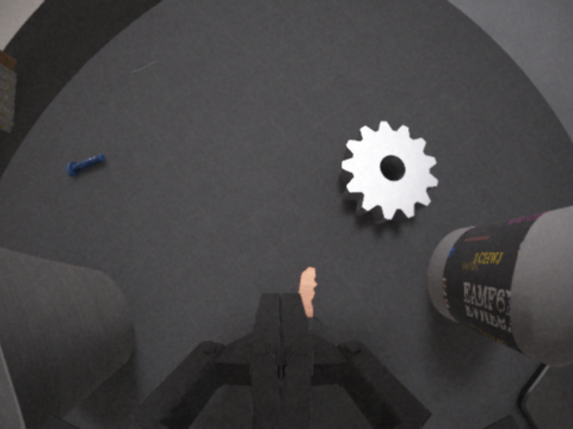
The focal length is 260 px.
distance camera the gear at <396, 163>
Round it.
10 cm.
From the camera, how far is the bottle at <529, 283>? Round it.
4 cm.
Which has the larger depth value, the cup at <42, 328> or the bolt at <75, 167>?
The bolt.
